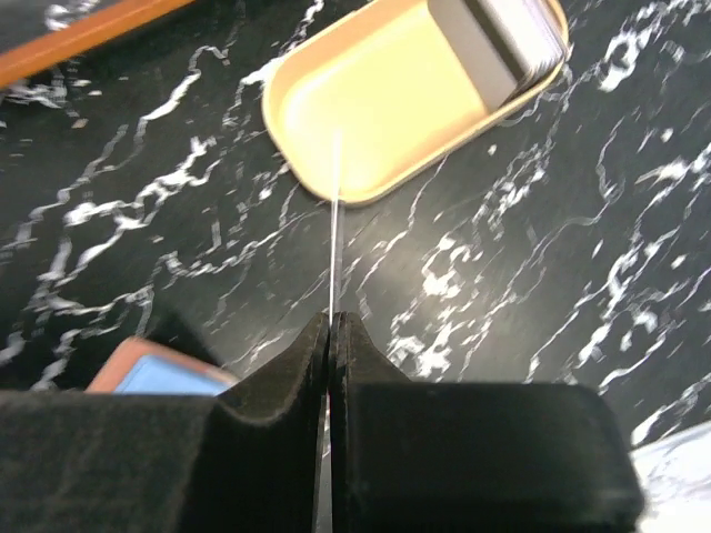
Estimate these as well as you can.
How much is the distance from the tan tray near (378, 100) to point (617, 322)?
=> 9.1 inches
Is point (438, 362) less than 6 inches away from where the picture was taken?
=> nope
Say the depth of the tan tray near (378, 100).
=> 12.0 inches
